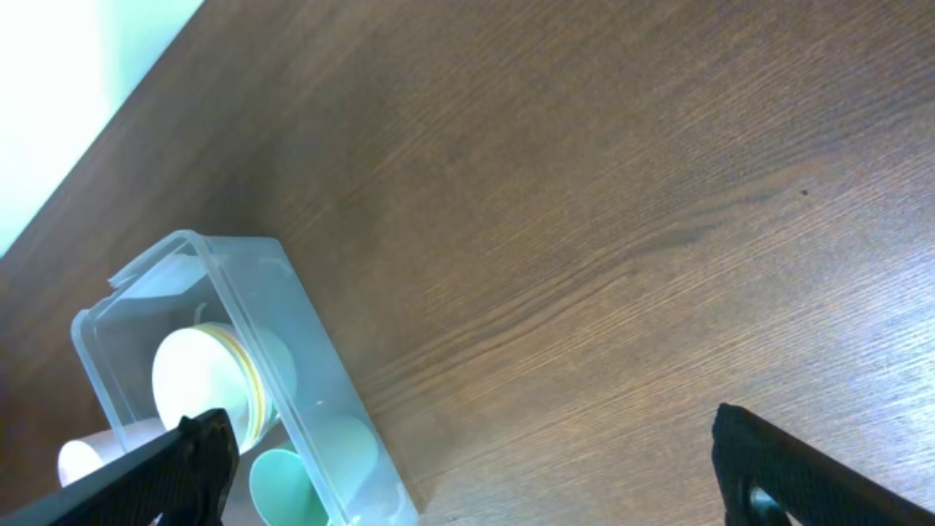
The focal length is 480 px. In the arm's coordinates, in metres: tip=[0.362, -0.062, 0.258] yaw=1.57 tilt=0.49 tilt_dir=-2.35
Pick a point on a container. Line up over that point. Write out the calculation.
Container: pixel (254, 290)
Spot straight below the gripper: (597, 278)
Offset right in the image ≈ -0.261 m
Offset up in the image ≈ -0.015 m
Image right, in the arm's axes = (cos(yaw), sin(yaw)) = (cos(1.57), sin(1.57)) = (0.001, 1.000)
Image up, in the arm's axes = (-sin(yaw), cos(yaw)) = (-1.000, 0.001)
Move = offset right · image right + offset up · image up = -0.261 · (0.001, 1.000) + (-0.015) · (-1.000, 0.001) = (0.015, -0.261) m
Target = tip + move = (0.362, -0.062) + (0.015, -0.261) = (0.377, -0.323) m
Distance to move = √(0.015² + (-0.261)²) = 0.261 m
Lined up already (within 0.02 m)? 0.261 ≥ 0.02, so no
